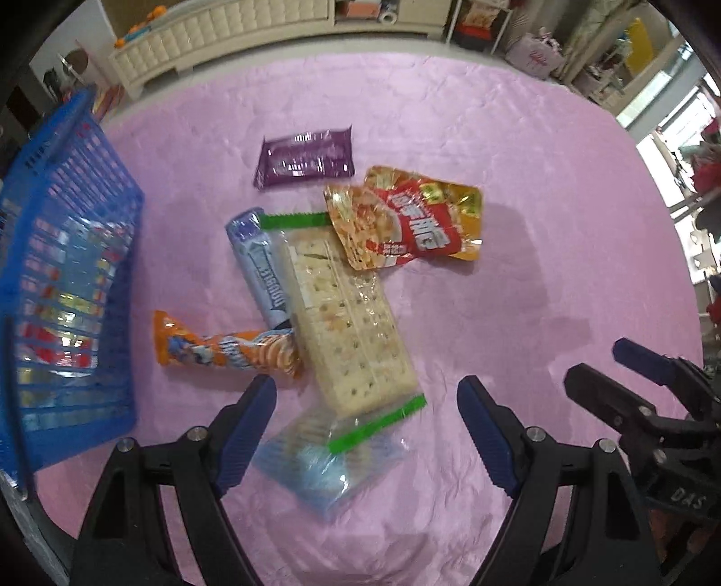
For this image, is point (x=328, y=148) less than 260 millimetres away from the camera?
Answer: yes
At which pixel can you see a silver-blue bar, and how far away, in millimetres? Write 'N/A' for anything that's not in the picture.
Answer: (x=262, y=266), 134 millimetres
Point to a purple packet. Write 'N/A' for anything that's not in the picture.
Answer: (x=304, y=156)
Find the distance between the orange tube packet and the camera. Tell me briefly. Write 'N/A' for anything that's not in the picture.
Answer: About 120 millimetres from the camera.
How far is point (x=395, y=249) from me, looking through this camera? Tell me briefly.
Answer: Roughly 155 millimetres from the viewpoint.
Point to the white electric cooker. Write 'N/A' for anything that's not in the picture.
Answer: N/A
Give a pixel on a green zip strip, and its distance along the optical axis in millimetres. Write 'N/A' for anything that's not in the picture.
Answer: (x=377, y=427), 131 millimetres
